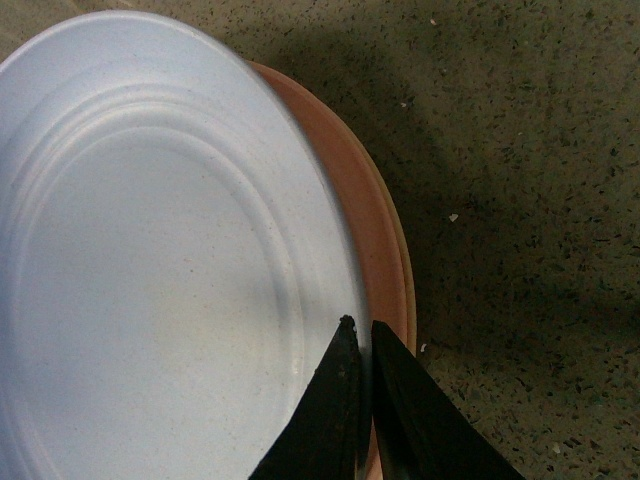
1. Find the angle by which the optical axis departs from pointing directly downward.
29°
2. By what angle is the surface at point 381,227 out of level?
56°
